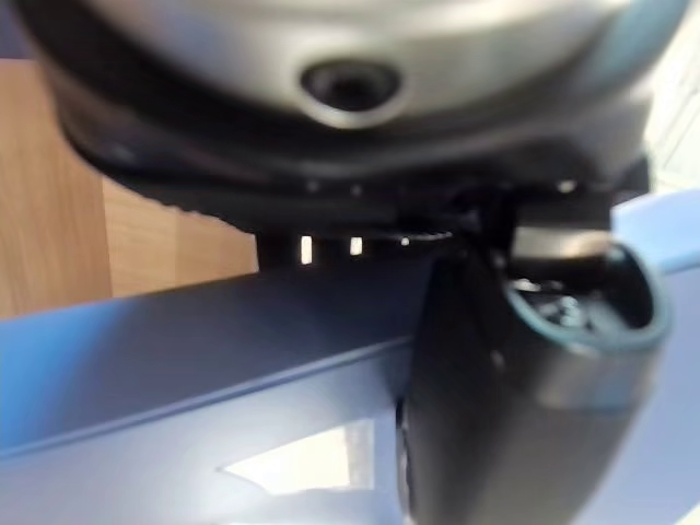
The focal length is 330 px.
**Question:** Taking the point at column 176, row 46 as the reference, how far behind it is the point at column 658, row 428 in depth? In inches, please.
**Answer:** 3.3in

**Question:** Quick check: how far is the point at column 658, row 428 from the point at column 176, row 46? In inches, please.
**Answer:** 7.2in

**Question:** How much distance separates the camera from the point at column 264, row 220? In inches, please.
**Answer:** 2.4in

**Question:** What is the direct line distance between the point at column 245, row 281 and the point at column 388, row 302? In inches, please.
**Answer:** 1.6in

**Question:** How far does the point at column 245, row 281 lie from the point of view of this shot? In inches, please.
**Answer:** 3.5in

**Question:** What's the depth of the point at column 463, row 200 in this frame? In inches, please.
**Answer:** 2.2in

